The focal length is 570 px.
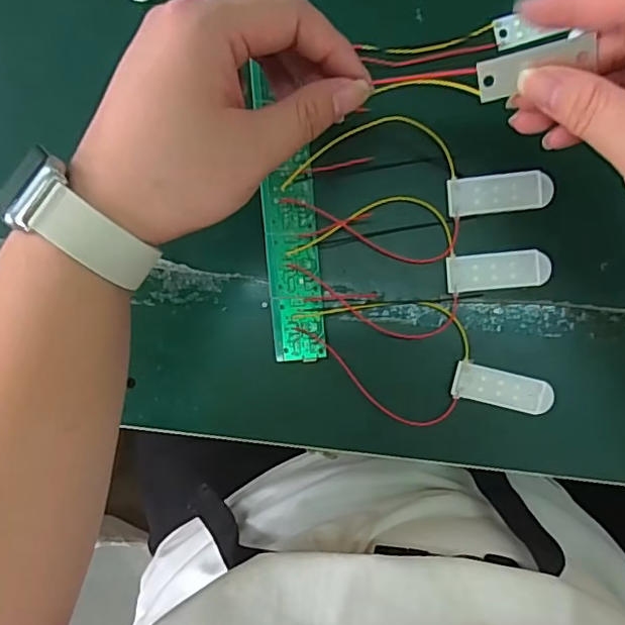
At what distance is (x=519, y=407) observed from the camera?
12.72 inches

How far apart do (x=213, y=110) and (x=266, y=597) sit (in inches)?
8.20

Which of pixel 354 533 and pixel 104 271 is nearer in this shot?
pixel 104 271

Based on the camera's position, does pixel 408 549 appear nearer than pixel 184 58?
No

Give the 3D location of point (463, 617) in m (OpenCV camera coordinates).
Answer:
(0.070, 0.142, 0.248)

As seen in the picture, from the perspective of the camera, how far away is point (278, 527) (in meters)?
0.368

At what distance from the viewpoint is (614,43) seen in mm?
239

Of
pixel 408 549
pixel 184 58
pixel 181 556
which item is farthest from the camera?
pixel 181 556

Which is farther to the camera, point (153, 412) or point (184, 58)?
point (153, 412)

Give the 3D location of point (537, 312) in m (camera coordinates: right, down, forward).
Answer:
(0.129, 0.002, 0.328)

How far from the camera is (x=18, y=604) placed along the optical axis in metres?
0.227

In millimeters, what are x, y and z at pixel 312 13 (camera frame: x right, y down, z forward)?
(1, -116, 246)

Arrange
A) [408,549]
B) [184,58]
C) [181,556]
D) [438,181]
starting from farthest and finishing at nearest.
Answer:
[181,556] > [438,181] > [408,549] > [184,58]

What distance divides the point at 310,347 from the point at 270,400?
0.043 m

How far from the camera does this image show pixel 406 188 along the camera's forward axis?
336mm

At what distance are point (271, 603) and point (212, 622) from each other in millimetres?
27

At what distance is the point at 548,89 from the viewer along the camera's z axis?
0.245 metres

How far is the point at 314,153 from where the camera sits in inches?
12.97

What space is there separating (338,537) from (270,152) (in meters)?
0.209

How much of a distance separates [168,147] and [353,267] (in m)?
0.141

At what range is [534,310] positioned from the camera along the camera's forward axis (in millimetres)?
328

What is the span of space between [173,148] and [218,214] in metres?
0.032

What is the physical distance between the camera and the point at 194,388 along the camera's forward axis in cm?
34.2
